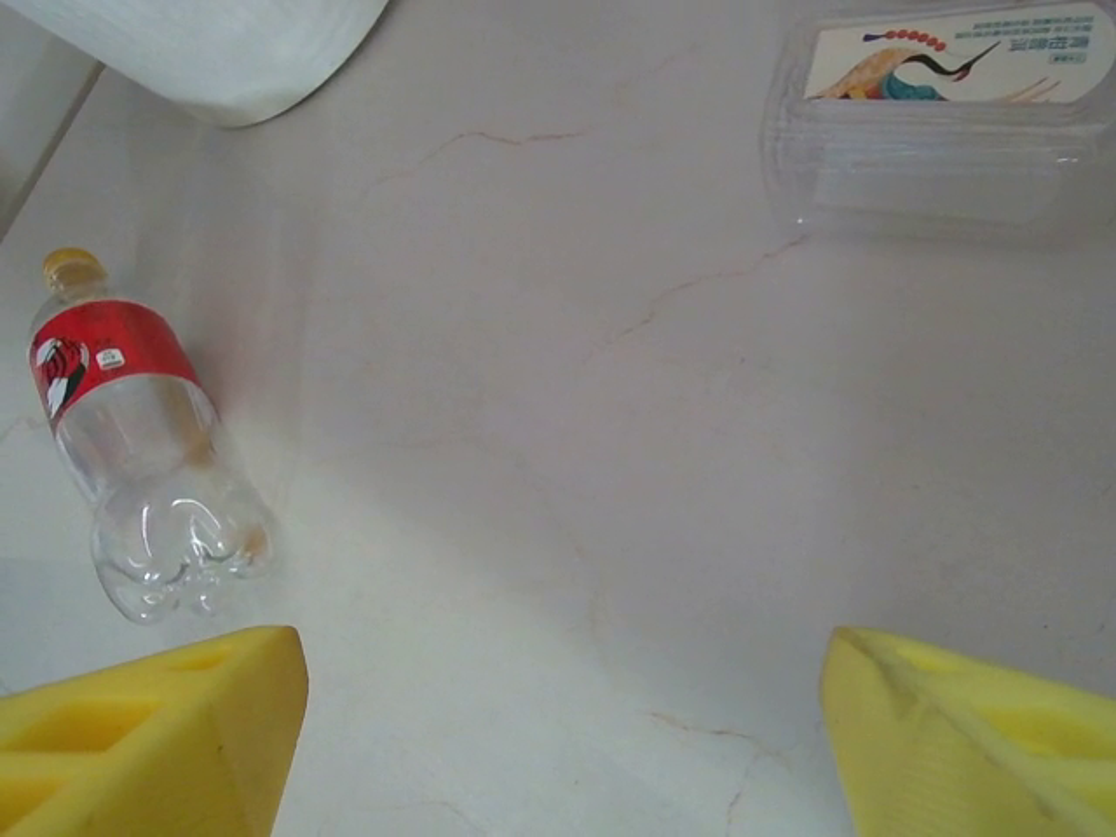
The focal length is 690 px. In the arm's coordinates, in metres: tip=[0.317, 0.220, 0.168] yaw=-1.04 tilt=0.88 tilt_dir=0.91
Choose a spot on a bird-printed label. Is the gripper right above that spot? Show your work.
Bird-printed label: pixel (944, 60)
Where the gripper would land: (748, 658)
Gap right in the image ≈ 0.079 m
Gap up in the image ≈ 0.164 m
Image right, in the arm's axes = (cos(yaw), sin(yaw)) = (cos(-1.04), sin(-1.04)) = (0.506, -0.862)
Image up, in the arm's axes = (-sin(yaw), cos(yaw)) = (0.862, 0.506)
Move = gap right * image right + gap up * image up = 0.079 * (0.506, -0.862) + 0.164 * (0.862, 0.506) = (0.181, 0.015) m
Goal = tip + move = (0.317, 0.220) + (0.181, 0.015) = (0.498, 0.235) m
Length of the move = sqrt(0.181^2 + 0.015^2) = 0.182 m
Lined up (within 0.02 m)? 0.182 >= 0.02, so no
